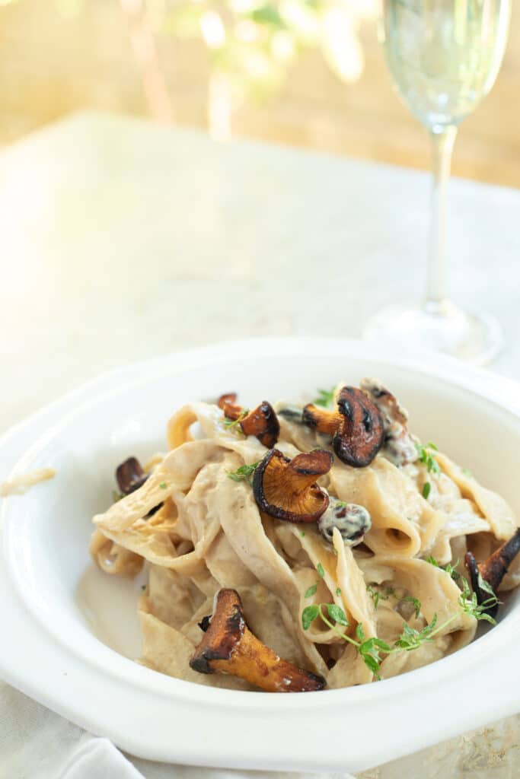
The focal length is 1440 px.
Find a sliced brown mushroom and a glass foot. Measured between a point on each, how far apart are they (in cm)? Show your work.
Sliced brown mushroom: pixel (246, 653), depth ≈ 46.5 cm
Glass foot: pixel (439, 330), depth ≈ 73.5 cm
Offset in the image plane ≈ 15.1 cm
Depth offset = 73.5 − 46.5 = 27.0 cm
Distance = √(offset in the image plane² + depth offset²) = √(15.1² + 27.0²) = 30.9 cm
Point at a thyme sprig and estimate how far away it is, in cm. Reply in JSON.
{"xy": [370, 643], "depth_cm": 46.3}
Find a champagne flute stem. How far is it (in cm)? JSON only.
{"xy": [439, 217], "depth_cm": 72.7}
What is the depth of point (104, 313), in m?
0.78
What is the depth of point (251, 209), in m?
0.92
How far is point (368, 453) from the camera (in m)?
0.51
